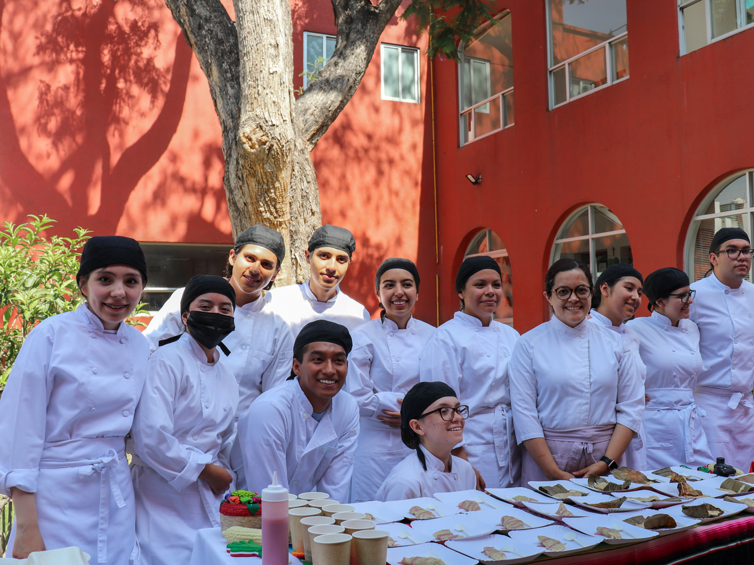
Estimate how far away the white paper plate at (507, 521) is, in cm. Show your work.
Edges: (468, 513), (553, 521)
Real size ≈ 28.2 cm
Apparent size = √((553 − 468)² + (521 − 513)²) = 85 px
Focal length ≈ 650 px
Depth = focal length × real size ÷ apparent size = 650 × 28.2 ÷ 85 = 215.6 cm
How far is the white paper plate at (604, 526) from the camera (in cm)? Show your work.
Edges: (562, 519), (658, 533)
Real size ≈ 30.6 cm
Apparent size = √((658 − 562)² + (533 − 519)²) = 97 px
Depth = focal length × real size ÷ apparent size = 650 × 30.6 ÷ 97 = 205.1 cm
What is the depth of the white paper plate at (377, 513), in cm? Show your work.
Edges: (350, 503), (403, 518)
Real size ≈ 18.3 cm
Apparent size = √((403 − 350)² + (518 − 503)²) = 55 px
Depth = focal length × real size ÷ apparent size = 650 × 18.3 ÷ 55 = 216.3 cm
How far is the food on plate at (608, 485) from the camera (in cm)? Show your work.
Edges: (587, 481), (629, 487)
Real size ≈ 16.1 cm
Apparent size = √((629 − 587)² + (487 − 481)²) = 42 px
Depth = focal length × real size ÷ apparent size = 650 × 16.1 ÷ 42 = 249.2 cm
